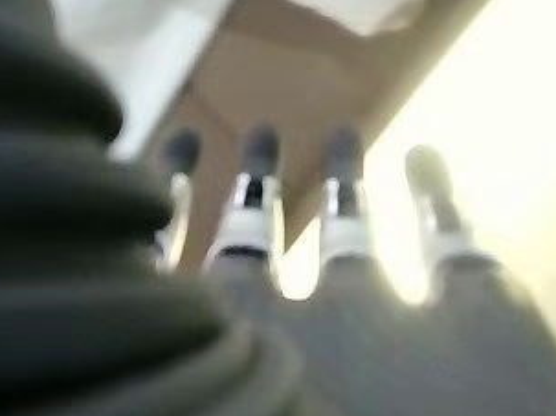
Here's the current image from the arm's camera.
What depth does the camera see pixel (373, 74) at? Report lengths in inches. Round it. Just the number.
16
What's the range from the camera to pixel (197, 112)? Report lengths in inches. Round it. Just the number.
19
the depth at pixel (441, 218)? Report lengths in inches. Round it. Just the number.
5
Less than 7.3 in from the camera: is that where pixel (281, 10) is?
no
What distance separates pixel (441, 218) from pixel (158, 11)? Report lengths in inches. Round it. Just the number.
15
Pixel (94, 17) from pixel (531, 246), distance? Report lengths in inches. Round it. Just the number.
17
